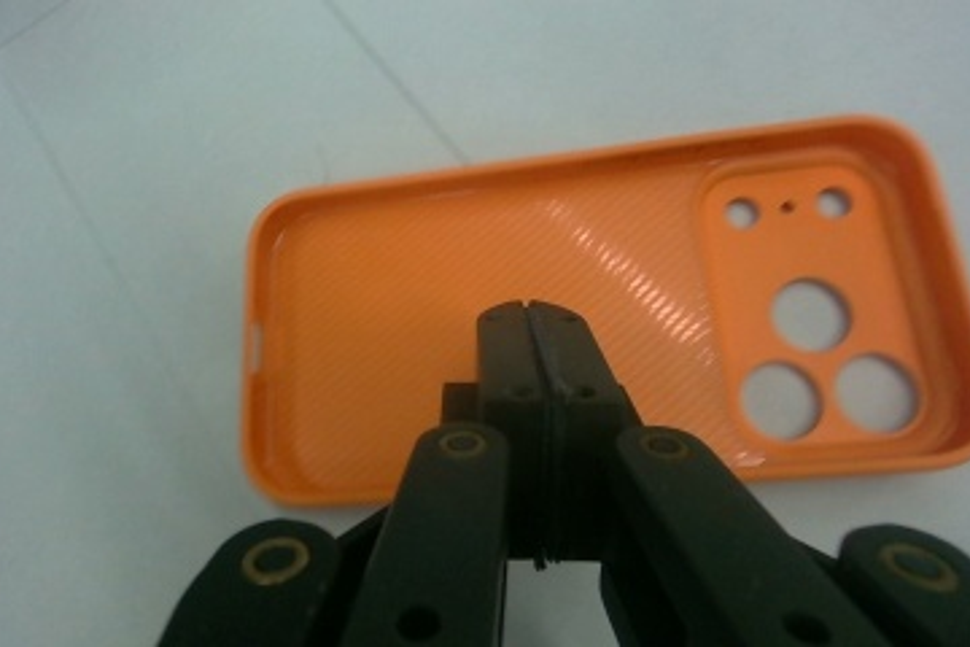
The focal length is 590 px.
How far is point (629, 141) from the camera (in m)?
0.147
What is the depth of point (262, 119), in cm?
16.3
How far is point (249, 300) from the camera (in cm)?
14.5
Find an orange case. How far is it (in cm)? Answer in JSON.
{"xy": [599, 233], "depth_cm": 14.1}
